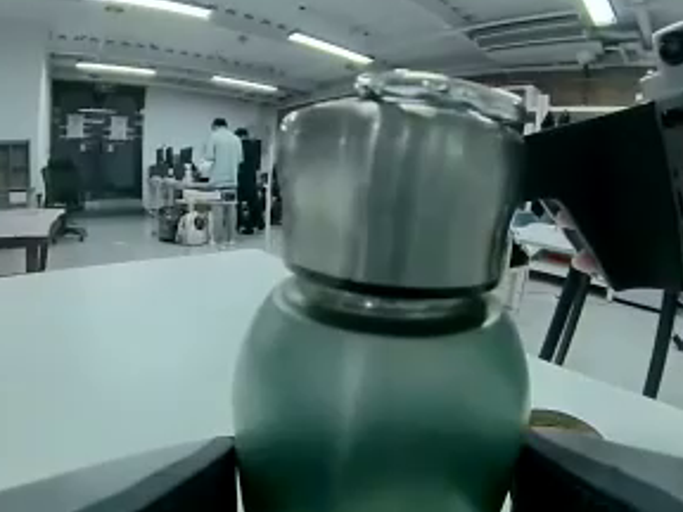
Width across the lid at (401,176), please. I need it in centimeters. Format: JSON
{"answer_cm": 5.3}
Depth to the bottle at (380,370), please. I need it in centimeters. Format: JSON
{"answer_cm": 7.2}
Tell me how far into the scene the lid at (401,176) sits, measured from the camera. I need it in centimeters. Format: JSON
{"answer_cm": 6.6}
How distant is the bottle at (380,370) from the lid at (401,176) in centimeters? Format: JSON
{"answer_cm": 3.9}
